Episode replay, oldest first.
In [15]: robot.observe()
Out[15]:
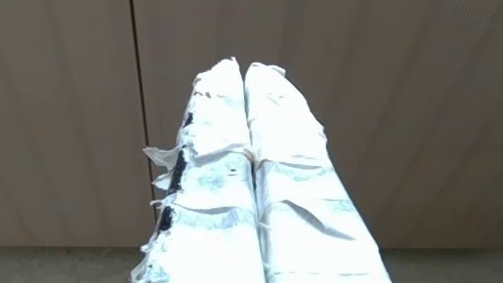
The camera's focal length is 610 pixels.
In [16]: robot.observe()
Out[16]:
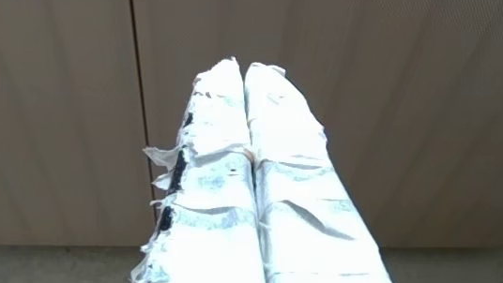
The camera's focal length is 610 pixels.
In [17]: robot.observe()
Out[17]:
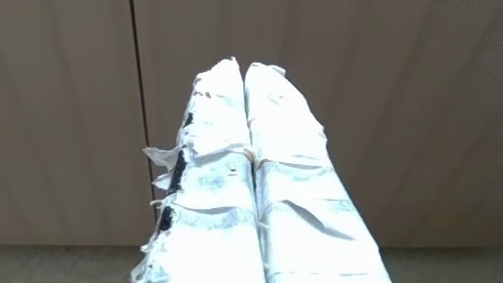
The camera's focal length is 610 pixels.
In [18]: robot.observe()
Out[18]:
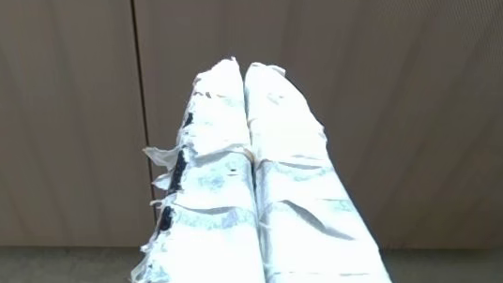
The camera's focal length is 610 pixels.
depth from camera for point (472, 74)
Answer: Approx. 18.4 in
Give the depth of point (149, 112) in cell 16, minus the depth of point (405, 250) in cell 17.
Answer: -12.9 in
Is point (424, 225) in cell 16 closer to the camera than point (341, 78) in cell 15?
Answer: No
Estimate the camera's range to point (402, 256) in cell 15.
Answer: Approx. 31.9 in
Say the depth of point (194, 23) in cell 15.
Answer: Approx. 15.7 in
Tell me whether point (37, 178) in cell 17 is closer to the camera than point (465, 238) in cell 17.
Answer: Yes
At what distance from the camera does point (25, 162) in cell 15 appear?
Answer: Approx. 21.3 in
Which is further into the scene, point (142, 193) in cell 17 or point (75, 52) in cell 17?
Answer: Point (142, 193) in cell 17
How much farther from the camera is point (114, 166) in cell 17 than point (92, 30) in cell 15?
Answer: 6.2 in
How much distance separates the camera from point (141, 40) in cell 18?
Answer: Approx. 16.1 in
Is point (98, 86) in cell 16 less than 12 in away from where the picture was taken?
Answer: No
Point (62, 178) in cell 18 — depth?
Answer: Approx. 22.4 in
